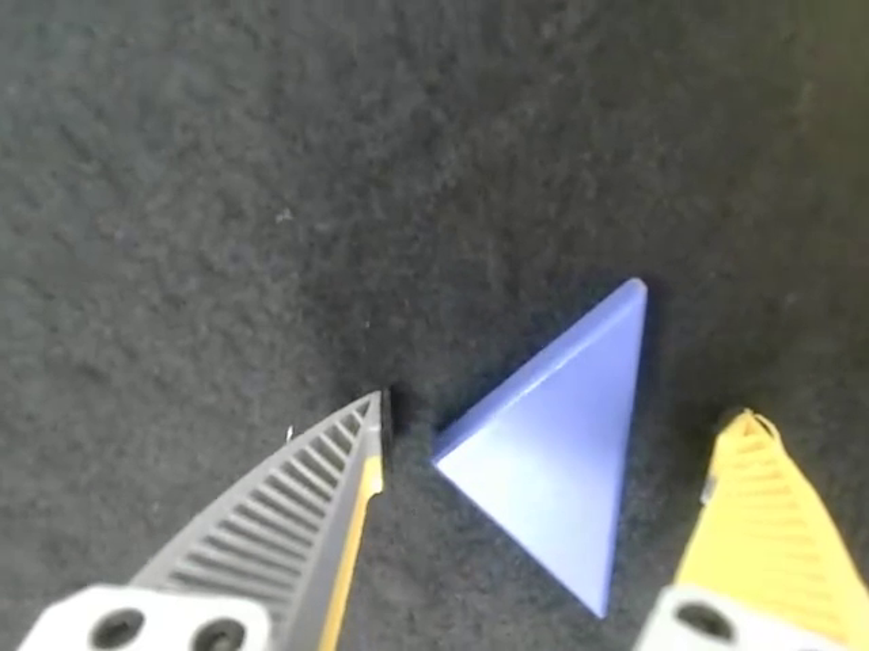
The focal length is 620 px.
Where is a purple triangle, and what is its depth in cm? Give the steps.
Position in the image: (557, 449)
Edge pixels: (448, 426), (626, 449)
Apparent size = sqrt((626 - 448)**2 + (449 - 426)**2) = 179 px
Physical size ~ 3.4 cm
Distance from the camera = focal length * physical size / apparent size = 620 * 3.4 / 179 = 11.8 cm
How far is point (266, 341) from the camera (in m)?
0.113
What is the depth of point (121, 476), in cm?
12.7
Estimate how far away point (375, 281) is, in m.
0.110
